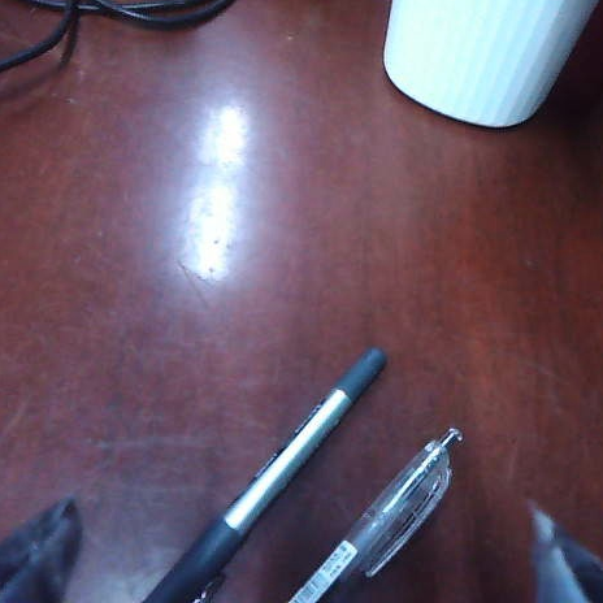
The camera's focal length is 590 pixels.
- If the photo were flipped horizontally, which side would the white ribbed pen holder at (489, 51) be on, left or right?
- left
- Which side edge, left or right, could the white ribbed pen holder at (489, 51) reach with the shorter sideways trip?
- right
